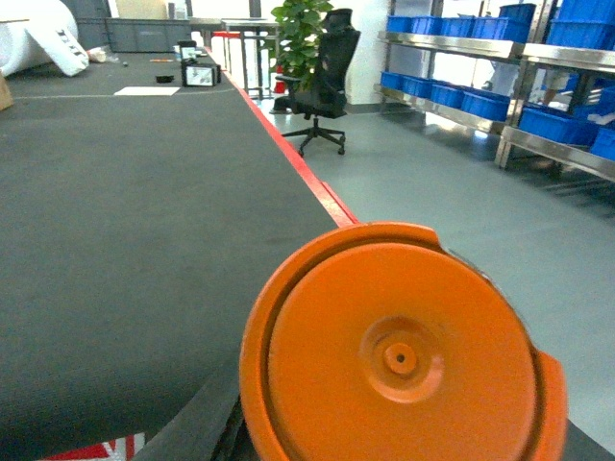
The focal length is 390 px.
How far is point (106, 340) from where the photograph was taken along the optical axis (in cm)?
38.8

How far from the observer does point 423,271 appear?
6.8 cm

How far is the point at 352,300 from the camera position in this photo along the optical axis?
6.8cm

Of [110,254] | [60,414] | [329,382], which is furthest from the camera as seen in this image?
[110,254]

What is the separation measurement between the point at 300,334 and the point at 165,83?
1838 millimetres

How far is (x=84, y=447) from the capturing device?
0.345 m

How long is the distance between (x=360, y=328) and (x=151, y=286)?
1.455 ft

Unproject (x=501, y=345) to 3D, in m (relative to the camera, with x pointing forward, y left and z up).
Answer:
(0.067, -0.033, -0.019)

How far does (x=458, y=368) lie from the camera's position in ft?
0.219

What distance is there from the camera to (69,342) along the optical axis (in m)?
0.384

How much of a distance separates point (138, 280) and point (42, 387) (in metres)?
0.152

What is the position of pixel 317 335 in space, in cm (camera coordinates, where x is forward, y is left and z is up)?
(6.8, -0.1, -1.7)

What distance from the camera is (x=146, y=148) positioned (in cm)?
91.1

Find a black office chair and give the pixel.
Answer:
(328, 92)

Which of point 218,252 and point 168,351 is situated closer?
point 168,351

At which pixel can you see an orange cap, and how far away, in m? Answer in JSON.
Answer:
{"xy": [400, 354], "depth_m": 0.068}

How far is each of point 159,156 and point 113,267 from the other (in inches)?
17.62

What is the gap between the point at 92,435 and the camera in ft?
1.153

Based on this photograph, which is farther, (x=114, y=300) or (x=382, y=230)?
(x=114, y=300)
